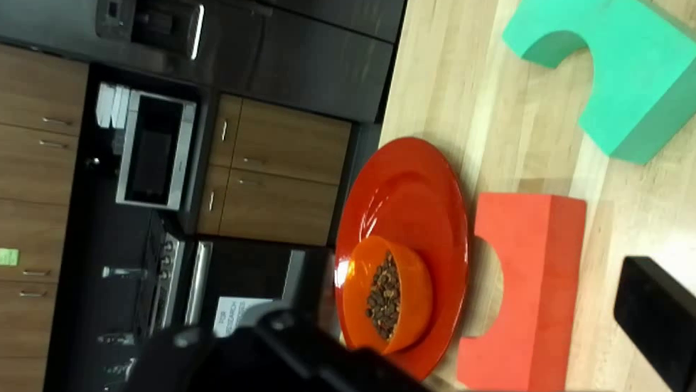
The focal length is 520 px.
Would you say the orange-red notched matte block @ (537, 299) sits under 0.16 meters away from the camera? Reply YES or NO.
NO
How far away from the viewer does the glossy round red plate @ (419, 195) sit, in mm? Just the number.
542
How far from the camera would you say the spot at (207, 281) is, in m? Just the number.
2.323
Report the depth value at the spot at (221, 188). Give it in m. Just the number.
2.191
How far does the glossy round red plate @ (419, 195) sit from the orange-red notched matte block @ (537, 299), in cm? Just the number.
21.3
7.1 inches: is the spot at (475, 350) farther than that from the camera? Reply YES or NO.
YES
